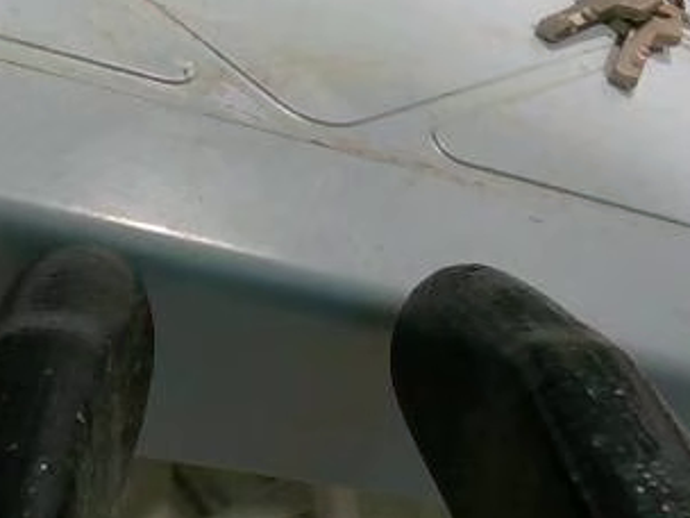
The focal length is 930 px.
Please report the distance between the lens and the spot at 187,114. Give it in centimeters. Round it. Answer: 12 cm from the camera.
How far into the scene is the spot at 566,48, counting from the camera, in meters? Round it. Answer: Somewhere near 0.19 m.
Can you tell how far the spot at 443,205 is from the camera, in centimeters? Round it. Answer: That's 13 cm.
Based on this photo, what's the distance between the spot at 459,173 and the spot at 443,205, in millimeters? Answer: About 10 mm apart.
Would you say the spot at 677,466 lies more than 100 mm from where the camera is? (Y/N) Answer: N
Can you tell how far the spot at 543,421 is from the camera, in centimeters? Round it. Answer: It's 7 cm away.
